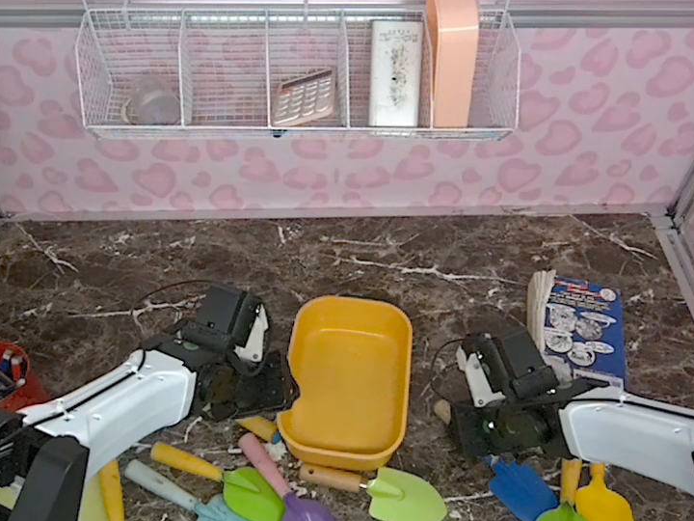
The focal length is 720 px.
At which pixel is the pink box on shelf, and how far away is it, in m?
(451, 8), 0.833 m
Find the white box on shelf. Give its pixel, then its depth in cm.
(396, 46), 93.5 cm
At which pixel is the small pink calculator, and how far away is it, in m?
(310, 96), 0.963 m
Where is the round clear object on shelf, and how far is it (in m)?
(147, 106), 0.948 m
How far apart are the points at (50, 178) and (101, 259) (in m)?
0.17
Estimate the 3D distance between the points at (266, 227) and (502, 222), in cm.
40.1
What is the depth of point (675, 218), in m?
1.25
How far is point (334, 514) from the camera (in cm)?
90.1
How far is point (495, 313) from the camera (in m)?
1.10
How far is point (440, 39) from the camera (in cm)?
83.5
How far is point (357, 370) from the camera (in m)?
1.04
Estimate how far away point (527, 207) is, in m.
1.27
